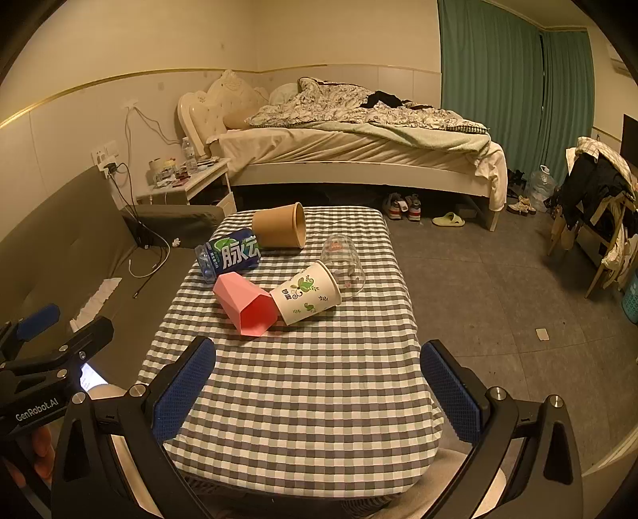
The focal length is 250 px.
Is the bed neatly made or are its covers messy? The covers are messy, with a patterned blanket bunched up on top.
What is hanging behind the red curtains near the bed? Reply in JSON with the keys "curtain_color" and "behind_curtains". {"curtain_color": "green, not red", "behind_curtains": "not visible, since the curtains are drawn"}
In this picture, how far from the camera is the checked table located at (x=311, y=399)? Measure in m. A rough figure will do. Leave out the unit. 0.25
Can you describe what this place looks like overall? It looks like a lived-in bedroom with a bed against the far wall, a sofa on the left and clothes piled on a chair to the right. In front is a cloth-covered table with a handful of cups and other containers lying on it, and black gripper arms reach in from the bottom of the view.
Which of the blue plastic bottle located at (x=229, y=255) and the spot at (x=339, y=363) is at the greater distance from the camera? blue plastic bottle located at (x=229, y=255)
